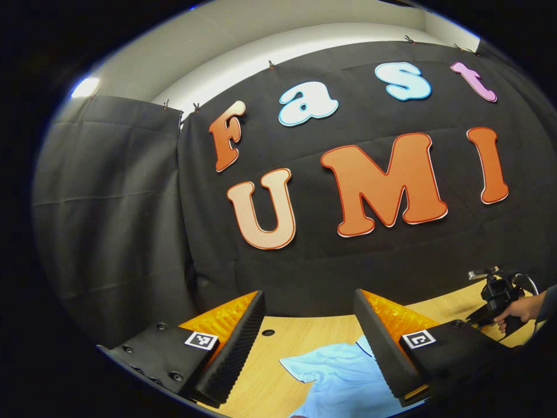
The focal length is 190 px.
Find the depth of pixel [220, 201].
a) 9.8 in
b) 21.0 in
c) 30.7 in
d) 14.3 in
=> c) 30.7 in
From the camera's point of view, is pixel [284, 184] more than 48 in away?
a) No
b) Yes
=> a) No
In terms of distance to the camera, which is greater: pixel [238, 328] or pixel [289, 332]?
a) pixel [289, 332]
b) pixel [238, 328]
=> a) pixel [289, 332]
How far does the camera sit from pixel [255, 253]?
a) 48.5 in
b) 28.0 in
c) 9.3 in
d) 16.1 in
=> b) 28.0 in
